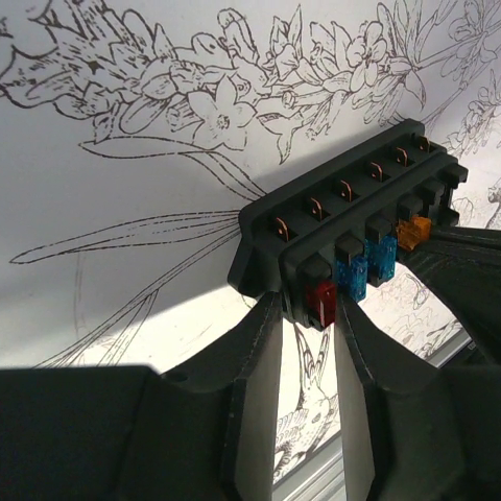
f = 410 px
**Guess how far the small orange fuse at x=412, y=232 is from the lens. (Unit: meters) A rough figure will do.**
Approximately 0.16 m.

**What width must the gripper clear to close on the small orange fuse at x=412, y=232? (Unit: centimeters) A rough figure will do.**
Around 1 cm across.

